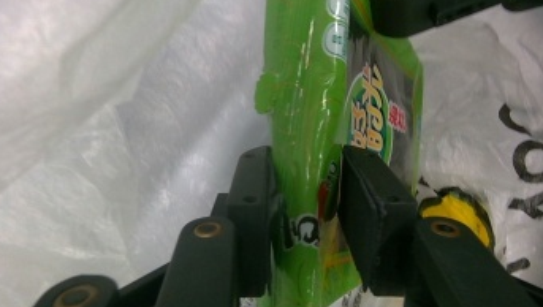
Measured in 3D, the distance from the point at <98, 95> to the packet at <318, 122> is 0.09m.
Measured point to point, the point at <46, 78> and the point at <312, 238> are 0.11m apart.
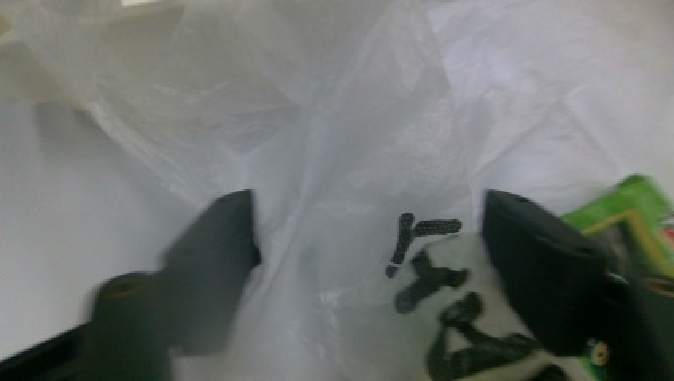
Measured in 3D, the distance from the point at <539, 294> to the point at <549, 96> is 0.18m.
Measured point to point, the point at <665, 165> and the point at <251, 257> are 0.24m apart.
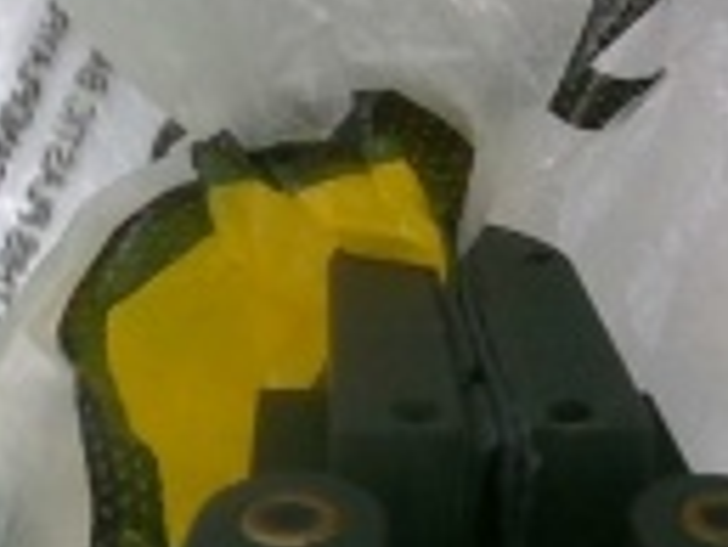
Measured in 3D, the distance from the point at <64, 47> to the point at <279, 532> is 0.08m.
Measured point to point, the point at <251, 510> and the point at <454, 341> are 0.02m apart.
